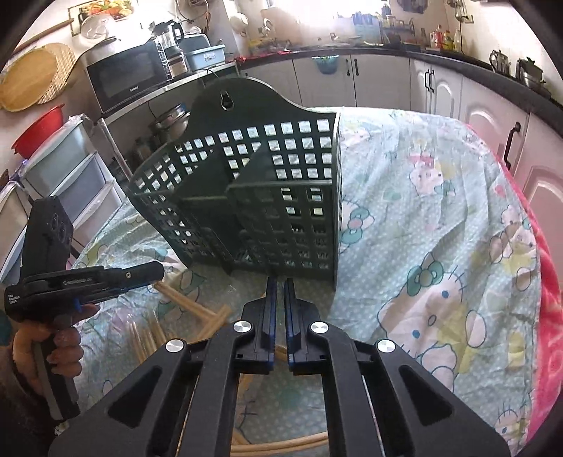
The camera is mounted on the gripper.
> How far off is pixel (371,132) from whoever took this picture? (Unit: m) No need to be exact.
0.35 metres
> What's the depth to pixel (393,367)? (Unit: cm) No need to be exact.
5 centimetres
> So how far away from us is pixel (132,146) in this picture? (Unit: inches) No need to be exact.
40 inches
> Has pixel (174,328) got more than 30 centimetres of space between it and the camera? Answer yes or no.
no
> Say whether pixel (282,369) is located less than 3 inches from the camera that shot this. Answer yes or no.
no
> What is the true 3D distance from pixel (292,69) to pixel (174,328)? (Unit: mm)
1636 millimetres
